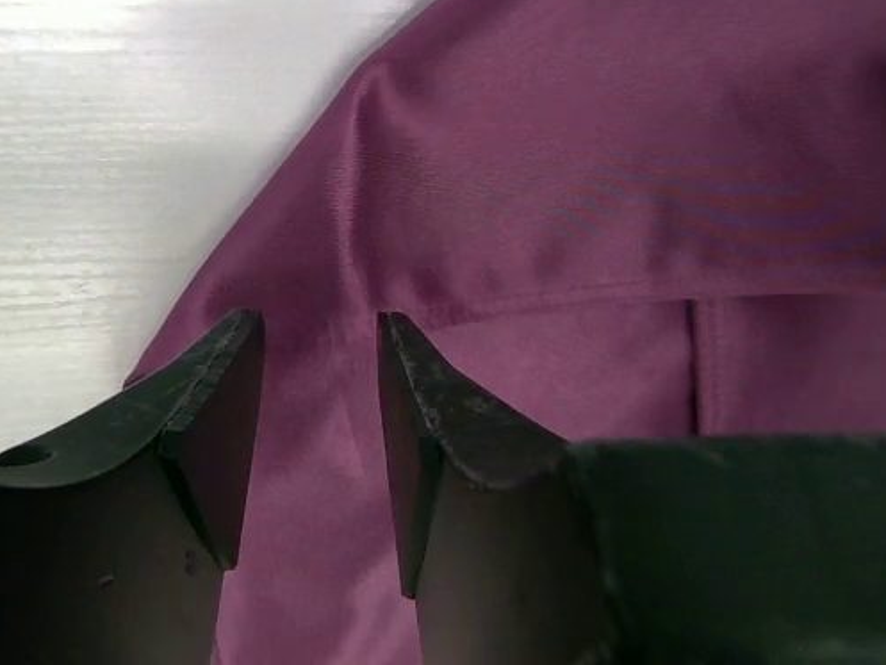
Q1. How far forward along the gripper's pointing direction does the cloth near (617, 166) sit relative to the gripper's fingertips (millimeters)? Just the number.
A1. 48

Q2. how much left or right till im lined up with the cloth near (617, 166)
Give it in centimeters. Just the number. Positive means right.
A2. +7.7

